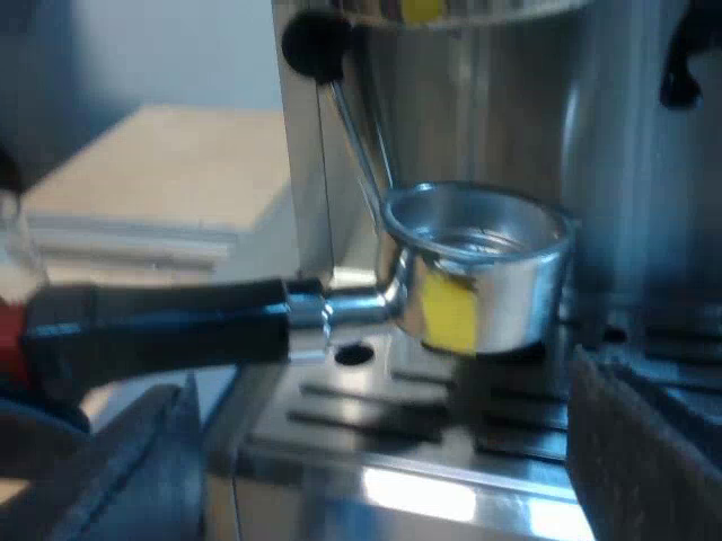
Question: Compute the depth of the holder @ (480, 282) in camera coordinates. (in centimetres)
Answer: approximately 20.8 centimetres

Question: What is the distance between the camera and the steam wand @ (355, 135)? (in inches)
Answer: approximately 12.4 inches

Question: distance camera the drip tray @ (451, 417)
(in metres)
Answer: approximately 0.279 metres

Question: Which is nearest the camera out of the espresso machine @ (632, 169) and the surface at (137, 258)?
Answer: the espresso machine @ (632, 169)

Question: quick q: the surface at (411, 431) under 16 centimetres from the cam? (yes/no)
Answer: no

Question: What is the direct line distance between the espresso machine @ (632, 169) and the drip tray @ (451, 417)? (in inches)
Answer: approximately 5.1 inches

